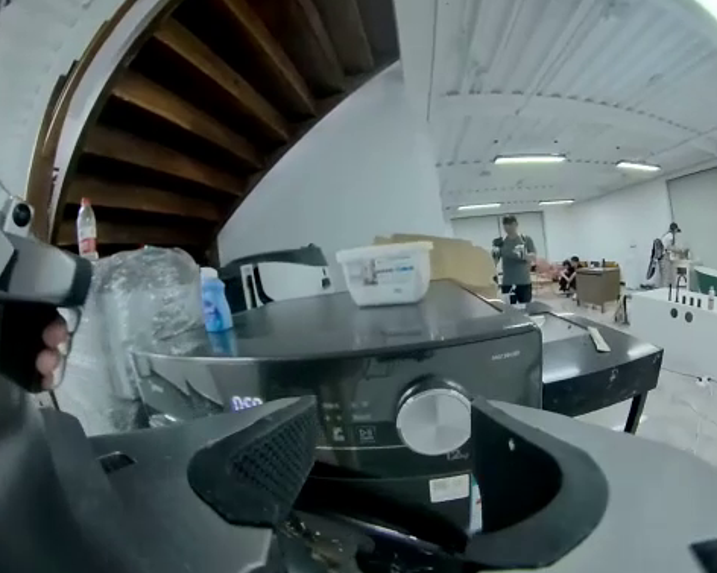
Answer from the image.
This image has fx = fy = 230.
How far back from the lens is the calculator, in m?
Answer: Not in this picture.
